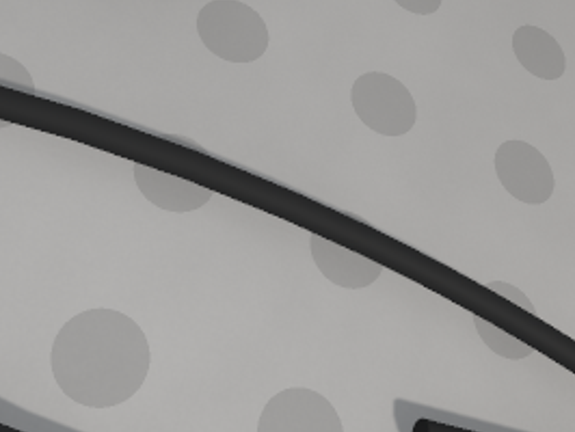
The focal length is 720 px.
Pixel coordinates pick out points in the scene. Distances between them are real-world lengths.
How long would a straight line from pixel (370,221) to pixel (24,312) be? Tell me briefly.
Somewhere around 7.1 cm.
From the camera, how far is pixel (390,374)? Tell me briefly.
Estimated at 14.0 cm.
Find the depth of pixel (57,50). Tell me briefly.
Estimated at 13.7 cm.
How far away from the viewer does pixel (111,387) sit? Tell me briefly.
Pixel (111,387) sits about 11.9 cm away.
